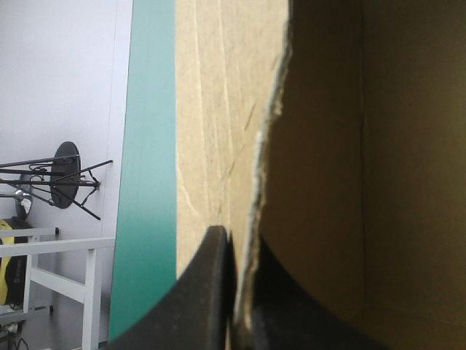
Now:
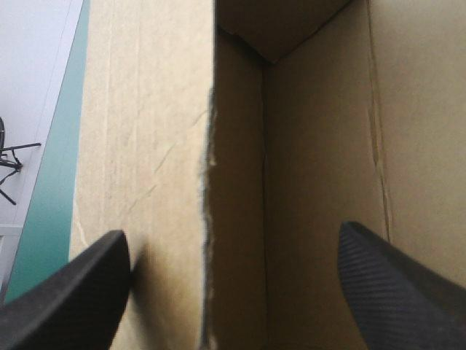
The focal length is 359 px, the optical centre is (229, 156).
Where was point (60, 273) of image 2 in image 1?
on the gripper
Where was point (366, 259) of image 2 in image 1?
on the gripper
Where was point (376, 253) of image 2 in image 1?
on the gripper
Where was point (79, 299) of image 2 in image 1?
on the gripper
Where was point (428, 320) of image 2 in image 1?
on the gripper
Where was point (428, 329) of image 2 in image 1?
on the gripper
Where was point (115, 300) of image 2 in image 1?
on the gripper
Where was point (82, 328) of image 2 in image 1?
on the gripper
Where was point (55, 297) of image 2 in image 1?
on the gripper
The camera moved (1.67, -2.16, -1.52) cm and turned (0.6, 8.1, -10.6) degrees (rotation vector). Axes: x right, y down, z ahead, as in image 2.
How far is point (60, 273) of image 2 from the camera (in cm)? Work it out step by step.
Same point in image 1: it moves with the camera, so can't triangulate
Estimated depth ~ 8.9 cm
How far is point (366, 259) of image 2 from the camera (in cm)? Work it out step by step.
Same point in image 1: it moves with the camera, so can't triangulate
Estimated depth ~ 9.8 cm
